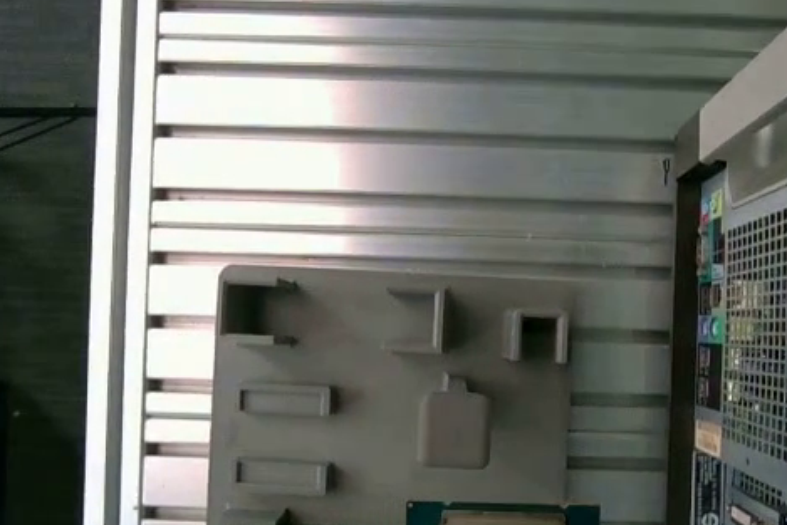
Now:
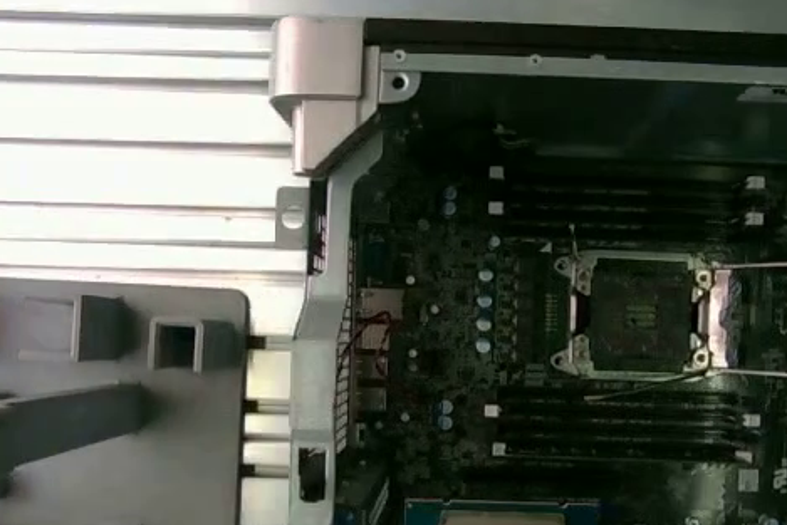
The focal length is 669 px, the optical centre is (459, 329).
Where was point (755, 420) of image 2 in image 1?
out of view
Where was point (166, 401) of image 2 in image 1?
[497, 393]
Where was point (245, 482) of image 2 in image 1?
[572, 474]
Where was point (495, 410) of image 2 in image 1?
out of view
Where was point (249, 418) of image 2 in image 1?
[576, 410]
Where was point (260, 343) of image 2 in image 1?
[586, 335]
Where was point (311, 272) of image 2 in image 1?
out of view
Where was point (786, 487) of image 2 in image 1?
out of view
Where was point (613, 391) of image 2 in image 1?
out of view
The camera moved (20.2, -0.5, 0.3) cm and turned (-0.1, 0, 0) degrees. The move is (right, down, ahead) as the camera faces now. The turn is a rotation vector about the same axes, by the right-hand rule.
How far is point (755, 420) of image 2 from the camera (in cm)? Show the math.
Same point in image 1: out of view, so can't triangulate
Depth ≈ 37.3 cm
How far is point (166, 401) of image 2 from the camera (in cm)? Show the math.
Same point in image 1: (497, 393)
Lens distortion: small
With the camera's turn undone = (497, 393) rotated by (0.1, 0, 0) degrees = (497, 392)
Shift in x = 497 - 166 = 331 px
Pixels from centre = 497 - 459 = 38 px
Depth = (focal length * move right - pixels from centre * move ahead) / shift = (669 * 20.2 - 38 * 0.3) / 331 = (13513.8 - 11.4) / 331 = 13502.4 / 331 = 40.8 cm
